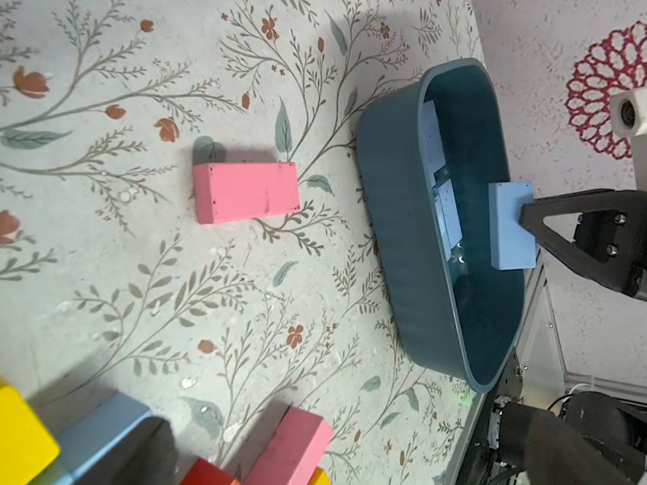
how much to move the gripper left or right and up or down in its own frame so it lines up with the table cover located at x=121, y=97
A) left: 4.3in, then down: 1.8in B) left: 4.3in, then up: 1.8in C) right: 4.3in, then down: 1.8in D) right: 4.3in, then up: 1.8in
B)
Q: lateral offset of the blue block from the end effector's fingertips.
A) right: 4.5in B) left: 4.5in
A)
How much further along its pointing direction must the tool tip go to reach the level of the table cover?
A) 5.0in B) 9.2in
A)
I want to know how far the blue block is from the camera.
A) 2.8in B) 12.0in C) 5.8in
B)
